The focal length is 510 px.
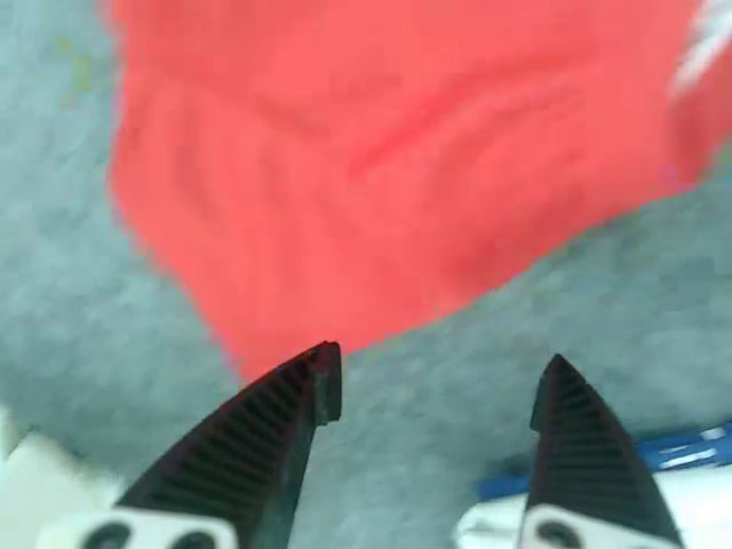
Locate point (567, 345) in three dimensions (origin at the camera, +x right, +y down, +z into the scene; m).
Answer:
(0.074, 0.027, 0.200)

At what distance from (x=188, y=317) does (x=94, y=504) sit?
115mm

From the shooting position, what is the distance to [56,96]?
0.173 meters

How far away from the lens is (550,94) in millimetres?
153

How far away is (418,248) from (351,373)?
6.5cm

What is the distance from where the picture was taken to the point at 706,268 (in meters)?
0.181

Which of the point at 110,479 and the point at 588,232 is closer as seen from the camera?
the point at 588,232

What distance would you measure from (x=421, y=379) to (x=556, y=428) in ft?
0.403

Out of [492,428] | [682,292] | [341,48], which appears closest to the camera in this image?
[341,48]

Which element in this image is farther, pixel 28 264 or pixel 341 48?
pixel 28 264

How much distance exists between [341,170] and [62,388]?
162mm

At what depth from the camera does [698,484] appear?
0.593ft

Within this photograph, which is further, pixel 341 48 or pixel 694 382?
pixel 694 382

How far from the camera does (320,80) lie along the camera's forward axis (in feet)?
0.524

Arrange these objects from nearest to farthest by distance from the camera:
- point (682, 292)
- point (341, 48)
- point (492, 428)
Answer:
point (341, 48) → point (682, 292) → point (492, 428)

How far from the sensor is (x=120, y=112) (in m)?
0.172

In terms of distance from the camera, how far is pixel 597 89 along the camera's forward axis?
15.1 centimetres

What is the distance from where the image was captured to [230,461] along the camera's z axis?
9.0 centimetres

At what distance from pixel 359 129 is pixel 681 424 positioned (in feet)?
0.570

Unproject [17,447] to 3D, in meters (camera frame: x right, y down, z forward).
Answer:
(-0.165, 0.079, 0.236)

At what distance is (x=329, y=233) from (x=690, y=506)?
15.6 cm

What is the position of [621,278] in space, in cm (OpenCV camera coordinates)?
(8.8, 0.1, 18.6)

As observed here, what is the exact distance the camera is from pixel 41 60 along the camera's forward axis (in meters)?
0.168
